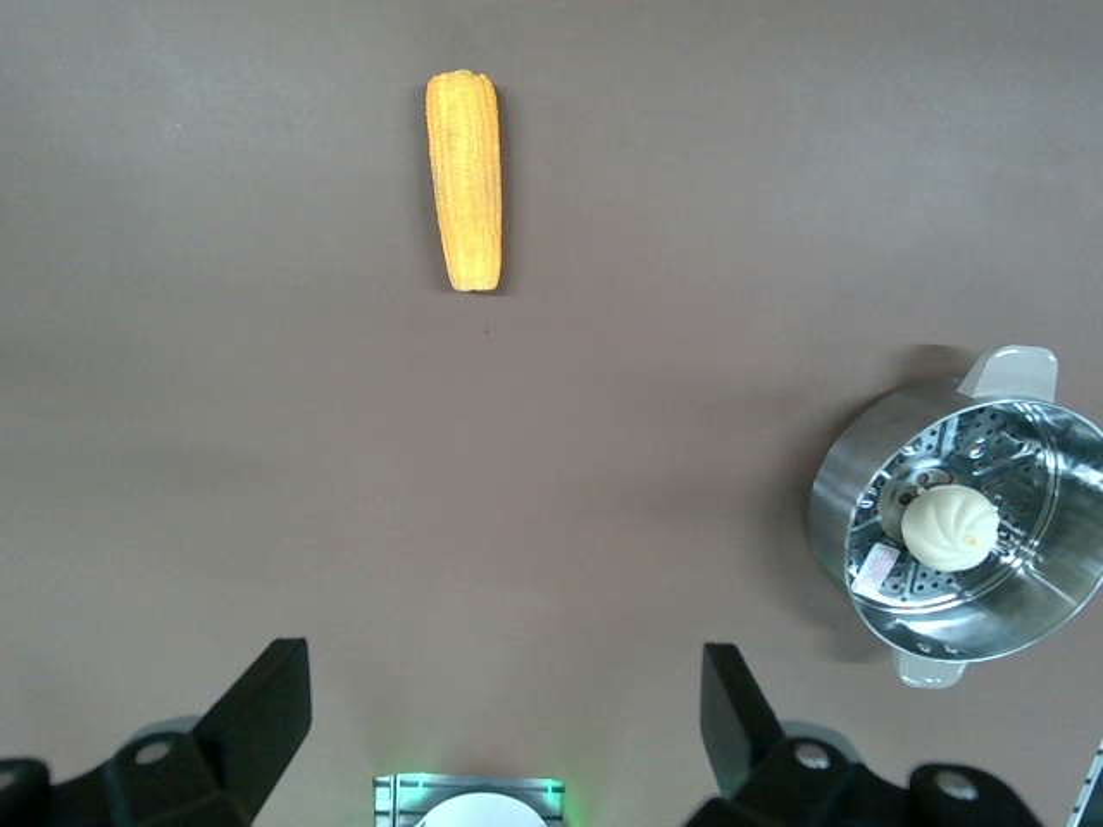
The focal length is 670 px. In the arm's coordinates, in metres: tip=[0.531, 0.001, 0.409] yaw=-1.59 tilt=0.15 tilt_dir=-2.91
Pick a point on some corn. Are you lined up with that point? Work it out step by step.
Corn: pixel (461, 102)
Where the gripper would land: (519, 360)
Gap right in the picture ≈ -0.036 m
Gap up in the picture ≈ 0.192 m
Picture right, in the arm's axes = (cos(yaw), sin(yaw)) = (cos(-1.59), sin(-1.59)) = (-0.019, -1.000)
Picture up, in the arm's axes = (-sin(yaw), cos(yaw)) = (1.000, -0.019)
Move = gap right × picture right + gap up × picture up = -0.036 × (-0.019, -1.000) + 0.192 × (1.000, -0.019) = (0.193, 0.032) m
Goal = tip + move = (0.531, 0.001) + (0.193, 0.032) = (0.724, 0.033) m
Length of the move = √(0.193² + 0.032²) = 0.196 m
Lined up (within 0.02 m)? 0.196 ≥ 0.02, so no
